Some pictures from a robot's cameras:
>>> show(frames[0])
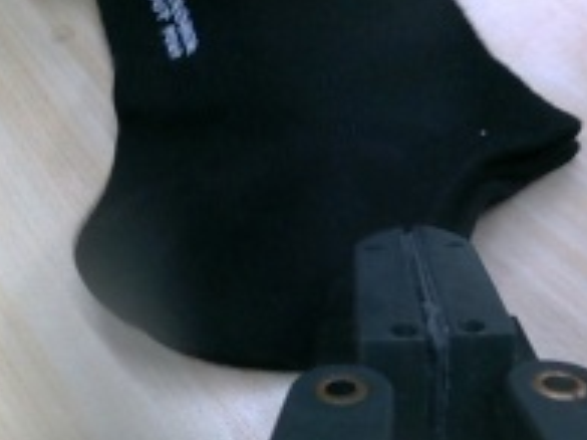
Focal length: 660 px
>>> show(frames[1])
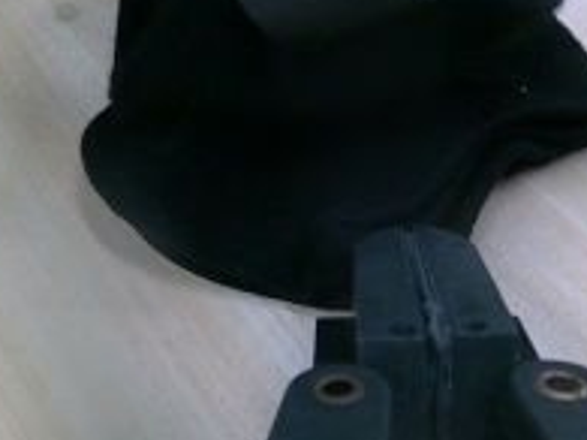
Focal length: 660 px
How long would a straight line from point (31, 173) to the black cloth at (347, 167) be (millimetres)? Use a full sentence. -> The real-world distance between point (31, 173) and the black cloth at (347, 167) is approximately 64 millimeters.
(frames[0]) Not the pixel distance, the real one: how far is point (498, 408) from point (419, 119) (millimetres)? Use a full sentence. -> The direct distance between point (498, 408) and point (419, 119) works out to 85 millimeters.
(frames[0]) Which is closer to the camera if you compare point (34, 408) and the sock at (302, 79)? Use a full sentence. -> Comparing point (34, 408) and the sock at (302, 79), the smaller distance from the camera belongs to point (34, 408).
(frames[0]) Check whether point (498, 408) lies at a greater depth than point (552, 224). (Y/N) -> N
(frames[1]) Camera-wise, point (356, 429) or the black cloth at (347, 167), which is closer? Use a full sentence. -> Point (356, 429) and the black cloth at (347, 167) differ in depth, and the closer of them is point (356, 429).
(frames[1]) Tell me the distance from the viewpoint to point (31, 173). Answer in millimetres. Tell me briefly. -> The range from the camera to point (31, 173) is 135 millimeters.
